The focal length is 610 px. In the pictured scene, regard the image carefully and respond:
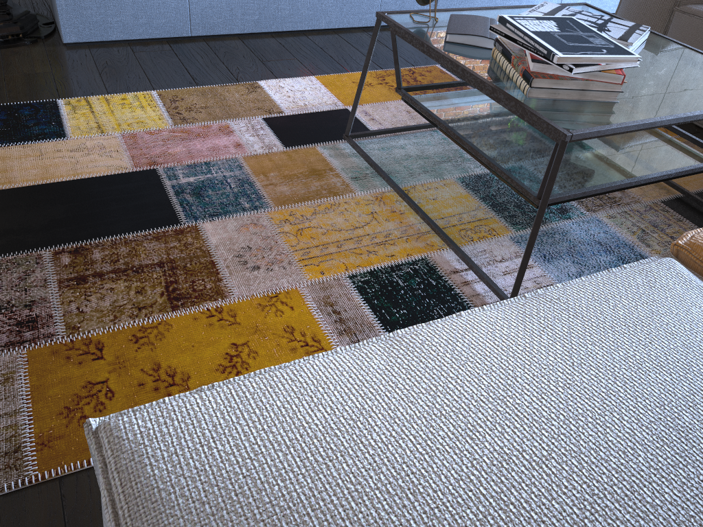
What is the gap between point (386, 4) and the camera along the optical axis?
2.81 meters

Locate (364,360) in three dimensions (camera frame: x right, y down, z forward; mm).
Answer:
(15, 109, 711)

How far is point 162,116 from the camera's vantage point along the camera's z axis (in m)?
1.92

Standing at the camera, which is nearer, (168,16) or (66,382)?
(66,382)

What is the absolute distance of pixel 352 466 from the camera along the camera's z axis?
570mm

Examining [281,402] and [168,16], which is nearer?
[281,402]

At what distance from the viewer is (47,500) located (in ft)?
2.98

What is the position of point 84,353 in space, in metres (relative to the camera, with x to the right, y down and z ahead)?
(-0.49, 0.16, 1.13)

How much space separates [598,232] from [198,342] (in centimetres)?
108

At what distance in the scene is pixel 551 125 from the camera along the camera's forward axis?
1.16 m

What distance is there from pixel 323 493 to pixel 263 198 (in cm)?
114

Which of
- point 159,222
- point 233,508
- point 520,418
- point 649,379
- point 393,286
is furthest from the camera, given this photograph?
point 159,222

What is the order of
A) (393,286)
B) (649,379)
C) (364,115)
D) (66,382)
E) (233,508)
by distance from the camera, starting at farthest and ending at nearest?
1. (364,115)
2. (393,286)
3. (66,382)
4. (649,379)
5. (233,508)

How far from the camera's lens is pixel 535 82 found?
1.24 metres

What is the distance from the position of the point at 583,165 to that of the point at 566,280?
303mm

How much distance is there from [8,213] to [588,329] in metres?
1.32

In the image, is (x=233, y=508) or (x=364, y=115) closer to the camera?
(x=233, y=508)

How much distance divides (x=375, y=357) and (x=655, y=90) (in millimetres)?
1055

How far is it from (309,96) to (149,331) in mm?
1232

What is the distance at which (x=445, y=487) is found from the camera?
55cm

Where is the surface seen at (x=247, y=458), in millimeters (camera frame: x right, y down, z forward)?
(-99, 182, 580)

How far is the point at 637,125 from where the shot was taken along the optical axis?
120 centimetres

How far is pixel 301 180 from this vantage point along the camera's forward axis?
1.69 metres
